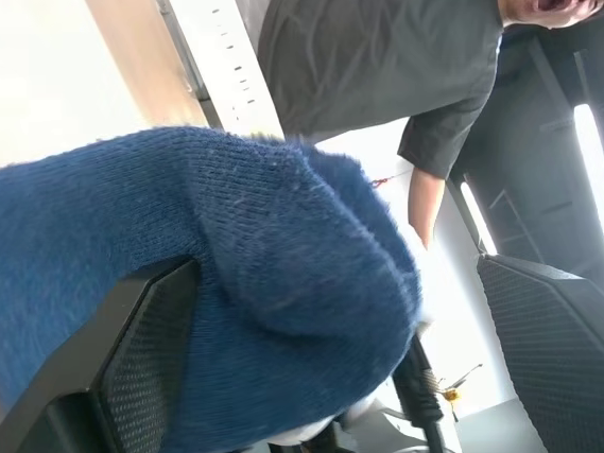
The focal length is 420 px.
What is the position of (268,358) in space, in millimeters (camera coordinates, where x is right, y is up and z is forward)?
(-8, -31, 97)

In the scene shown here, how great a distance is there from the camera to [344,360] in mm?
96

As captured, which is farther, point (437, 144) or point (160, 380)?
point (437, 144)

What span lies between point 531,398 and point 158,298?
74 millimetres

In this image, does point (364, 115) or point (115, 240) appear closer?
point (115, 240)

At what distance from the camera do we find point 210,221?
0.09 m

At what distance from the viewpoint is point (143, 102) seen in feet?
1.10

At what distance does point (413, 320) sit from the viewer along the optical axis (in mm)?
94

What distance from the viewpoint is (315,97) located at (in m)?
0.87

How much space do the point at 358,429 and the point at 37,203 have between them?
19.1 centimetres

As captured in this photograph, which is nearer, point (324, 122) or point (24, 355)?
point (24, 355)

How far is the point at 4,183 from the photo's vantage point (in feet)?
0.32

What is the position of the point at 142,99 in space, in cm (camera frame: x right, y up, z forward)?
(-13.0, 10.4, 33.8)

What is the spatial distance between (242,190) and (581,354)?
0.224ft

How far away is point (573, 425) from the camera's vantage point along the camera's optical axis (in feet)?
0.22

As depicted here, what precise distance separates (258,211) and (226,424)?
5.1 centimetres

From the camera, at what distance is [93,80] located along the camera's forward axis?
0.813 feet
